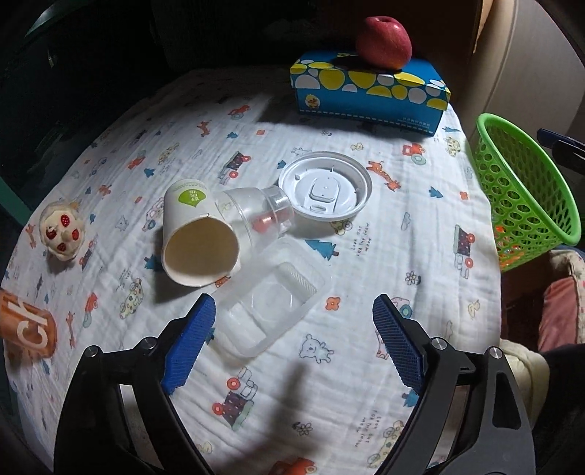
Check the photo: how much farther is the blue tissue box @ (369, 91) than the tipped paper cup @ (194, 234)? Write numbers in words. three inches
Distance of the surface at (313, 428) from the lens? Write numbers in words. five inches
Could you check if the surface at (214, 390) is closer to the camera than 11 inches? yes
Between the white lid @ (325, 190) and the surface at (182, 361), which is further from where the shot was taken? the white lid @ (325, 190)
Report the depth value at the surface at (189, 133). Write numbers in words. thirteen inches
